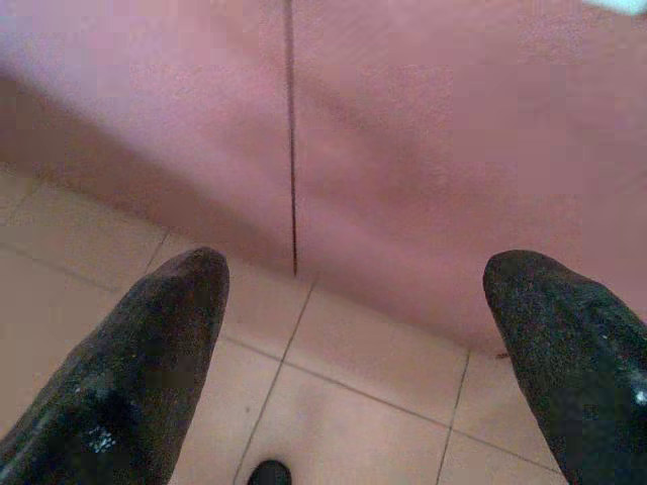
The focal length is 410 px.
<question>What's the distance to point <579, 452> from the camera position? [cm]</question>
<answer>6.7 cm.</answer>
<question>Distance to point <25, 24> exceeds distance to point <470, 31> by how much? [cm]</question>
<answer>13.6 cm.</answer>
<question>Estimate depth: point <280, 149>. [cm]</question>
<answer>32.0 cm.</answer>
